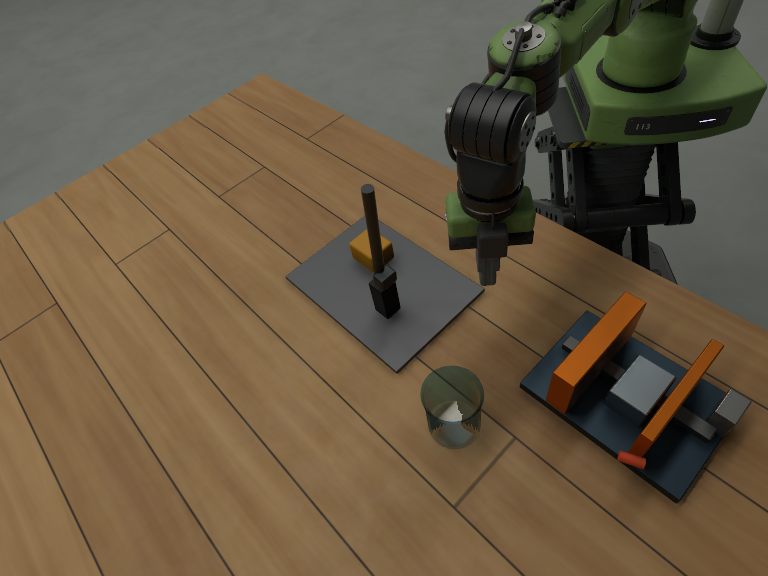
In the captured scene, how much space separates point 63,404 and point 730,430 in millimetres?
927

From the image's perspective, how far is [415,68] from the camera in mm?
2739

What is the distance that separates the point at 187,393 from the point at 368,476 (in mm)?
314

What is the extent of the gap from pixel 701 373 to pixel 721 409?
0.180 ft

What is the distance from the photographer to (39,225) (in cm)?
106.3

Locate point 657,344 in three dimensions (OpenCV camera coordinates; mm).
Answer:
(384, 79, 694)

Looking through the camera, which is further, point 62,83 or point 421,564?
point 62,83

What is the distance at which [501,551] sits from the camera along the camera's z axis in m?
0.566

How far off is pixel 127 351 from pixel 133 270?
0.616 ft

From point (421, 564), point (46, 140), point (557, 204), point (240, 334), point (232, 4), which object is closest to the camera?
point (421, 564)

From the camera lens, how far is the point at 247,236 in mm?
949

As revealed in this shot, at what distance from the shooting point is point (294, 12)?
3418 mm

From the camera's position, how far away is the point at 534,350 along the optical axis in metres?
0.715

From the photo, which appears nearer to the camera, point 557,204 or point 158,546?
point 158,546

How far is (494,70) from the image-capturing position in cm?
47.0

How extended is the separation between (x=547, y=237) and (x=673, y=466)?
15.72 inches

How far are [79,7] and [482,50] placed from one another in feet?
11.411

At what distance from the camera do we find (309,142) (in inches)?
43.67

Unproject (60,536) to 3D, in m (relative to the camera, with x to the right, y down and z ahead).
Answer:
(-0.424, 0.326, 0.648)

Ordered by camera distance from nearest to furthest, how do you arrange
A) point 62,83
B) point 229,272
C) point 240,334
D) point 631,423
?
point 631,423 < point 240,334 < point 229,272 < point 62,83

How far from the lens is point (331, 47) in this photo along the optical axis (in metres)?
3.028

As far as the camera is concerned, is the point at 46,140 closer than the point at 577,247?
No

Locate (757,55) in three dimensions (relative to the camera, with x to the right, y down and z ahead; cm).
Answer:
(179.2, -111.5, 236.9)
